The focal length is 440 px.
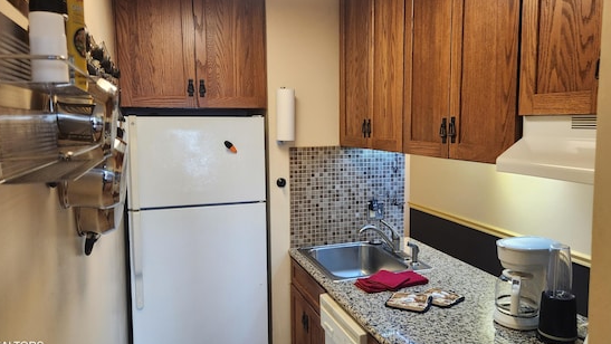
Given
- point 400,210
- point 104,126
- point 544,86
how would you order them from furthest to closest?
point 400,210 → point 544,86 → point 104,126

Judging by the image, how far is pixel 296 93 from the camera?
8.82 feet

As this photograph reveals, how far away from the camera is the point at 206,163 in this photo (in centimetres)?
247

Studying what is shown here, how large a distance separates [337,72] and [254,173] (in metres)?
0.84

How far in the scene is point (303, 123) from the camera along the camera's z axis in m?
2.72

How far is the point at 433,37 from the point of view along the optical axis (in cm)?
182

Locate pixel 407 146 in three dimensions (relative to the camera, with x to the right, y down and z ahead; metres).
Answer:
(0.48, -0.12, 2.07)

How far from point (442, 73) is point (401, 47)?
37 cm

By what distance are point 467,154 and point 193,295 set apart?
1703 mm

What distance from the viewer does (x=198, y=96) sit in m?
2.54

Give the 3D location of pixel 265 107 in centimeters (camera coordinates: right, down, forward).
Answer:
(-24, -39, 268)

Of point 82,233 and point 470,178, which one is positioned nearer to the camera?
point 82,233

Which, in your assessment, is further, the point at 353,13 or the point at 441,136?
the point at 353,13

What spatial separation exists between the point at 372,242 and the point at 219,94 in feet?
4.30

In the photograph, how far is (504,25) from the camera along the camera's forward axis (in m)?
1.43

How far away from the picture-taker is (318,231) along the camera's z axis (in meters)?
2.81

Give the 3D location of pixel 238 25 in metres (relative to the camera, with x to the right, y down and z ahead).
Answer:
(-0.39, -0.86, 2.56)

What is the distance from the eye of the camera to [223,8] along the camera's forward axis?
252cm

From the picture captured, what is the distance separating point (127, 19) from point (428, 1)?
1.58 m

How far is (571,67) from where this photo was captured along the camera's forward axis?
1.19 metres

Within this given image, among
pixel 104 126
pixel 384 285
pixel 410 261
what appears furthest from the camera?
pixel 410 261

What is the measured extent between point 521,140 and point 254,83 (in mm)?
1635
